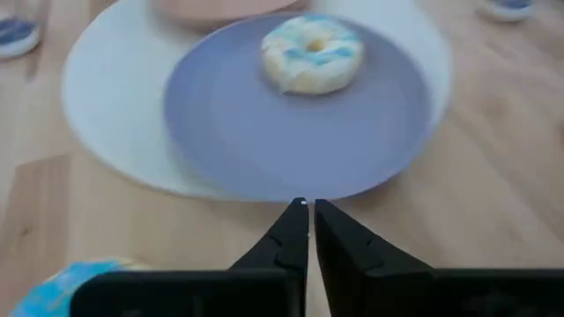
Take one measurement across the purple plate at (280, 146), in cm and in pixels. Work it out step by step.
Physical size ≈ 18.9 cm
Edge pixels: (165, 107), (430, 107)
Size in the image = 430 - 165 = 265 px
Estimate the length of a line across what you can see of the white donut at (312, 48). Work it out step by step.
Physical size ≈ 7.9 cm
Edge pixels: (262, 54), (362, 54)
Size in the image = 362 - 262 = 100 px
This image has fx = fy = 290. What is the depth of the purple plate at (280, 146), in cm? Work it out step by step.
Depth = focal length · physical size / size in the image = 290 · 18.9 / 265 = 20.7 cm
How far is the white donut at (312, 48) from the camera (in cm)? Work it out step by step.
Depth = focal length · physical size / size in the image = 290 · 7.9 / 100 = 22.9 cm
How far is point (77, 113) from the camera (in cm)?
23.1
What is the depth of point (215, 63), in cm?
24.1
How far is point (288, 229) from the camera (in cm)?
7.9
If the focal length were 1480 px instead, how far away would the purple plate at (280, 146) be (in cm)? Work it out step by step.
Depth = focal length · physical size / size in the image = 1480 · 18.9 / 265 = 105.6 cm
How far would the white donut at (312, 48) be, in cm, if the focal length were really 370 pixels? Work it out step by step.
Depth = focal length · physical size / size in the image = 370 · 7.9 / 100 = 29.2 cm
